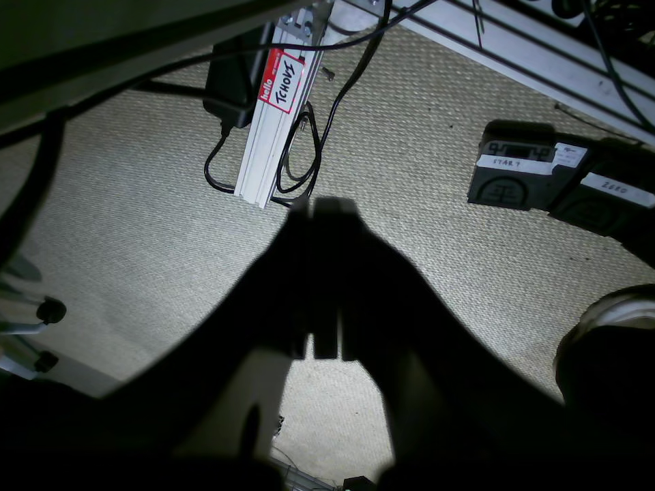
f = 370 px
Distance from camera: which is greater, the spot at (109, 211) or the spot at (410, 101)?

spot at (109, 211)

